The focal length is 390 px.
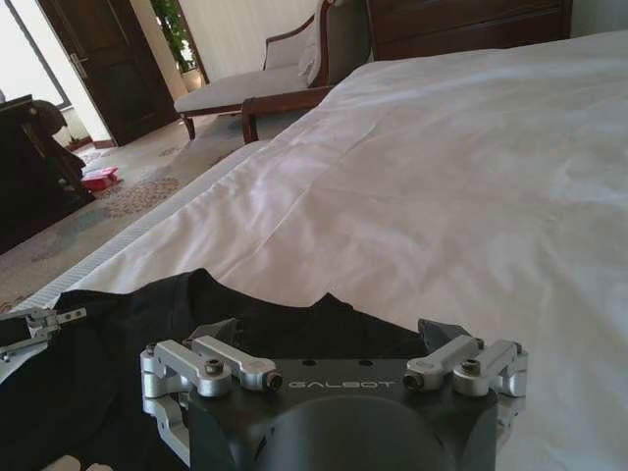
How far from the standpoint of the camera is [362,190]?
0.54m

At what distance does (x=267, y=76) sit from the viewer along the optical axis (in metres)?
3.23

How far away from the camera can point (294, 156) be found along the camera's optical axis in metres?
0.74

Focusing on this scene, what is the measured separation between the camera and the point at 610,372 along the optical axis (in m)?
0.26

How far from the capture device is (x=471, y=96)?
72.9 centimetres

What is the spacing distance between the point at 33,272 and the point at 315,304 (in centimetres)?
237.6

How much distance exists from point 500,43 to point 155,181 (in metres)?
2.52

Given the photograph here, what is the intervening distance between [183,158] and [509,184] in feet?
10.42

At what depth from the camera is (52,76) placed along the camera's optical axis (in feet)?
14.29

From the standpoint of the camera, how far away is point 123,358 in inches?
14.65

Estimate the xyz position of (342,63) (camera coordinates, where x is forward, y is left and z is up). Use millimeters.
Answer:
(2757, -240, 1265)

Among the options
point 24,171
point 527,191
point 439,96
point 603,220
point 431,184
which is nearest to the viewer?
point 603,220

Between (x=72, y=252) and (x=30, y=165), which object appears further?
(x=30, y=165)

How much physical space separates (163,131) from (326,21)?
2646 millimetres

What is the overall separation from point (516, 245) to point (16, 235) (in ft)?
10.38

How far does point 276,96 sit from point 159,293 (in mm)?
1218

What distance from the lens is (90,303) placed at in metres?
0.44

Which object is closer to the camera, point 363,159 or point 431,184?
point 431,184

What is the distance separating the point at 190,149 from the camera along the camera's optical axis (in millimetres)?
3438

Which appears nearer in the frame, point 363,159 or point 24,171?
point 363,159

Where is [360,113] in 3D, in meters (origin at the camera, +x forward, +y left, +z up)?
(0.838, -0.111, 0.274)

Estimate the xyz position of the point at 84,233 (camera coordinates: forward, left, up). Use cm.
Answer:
(243.4, 143.3, 3.6)

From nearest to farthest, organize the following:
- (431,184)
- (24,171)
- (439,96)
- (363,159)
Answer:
(431,184) < (363,159) < (439,96) < (24,171)
